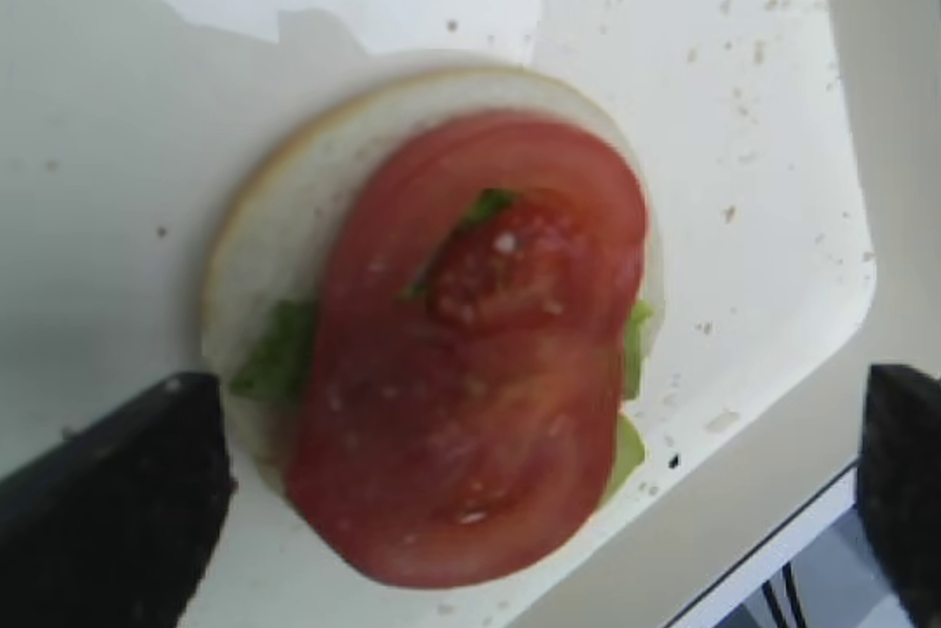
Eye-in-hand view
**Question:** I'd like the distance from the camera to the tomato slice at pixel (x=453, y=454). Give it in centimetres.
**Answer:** Somewhere near 15.0 cm.

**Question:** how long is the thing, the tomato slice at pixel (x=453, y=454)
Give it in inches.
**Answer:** I'd say 3.5 in.

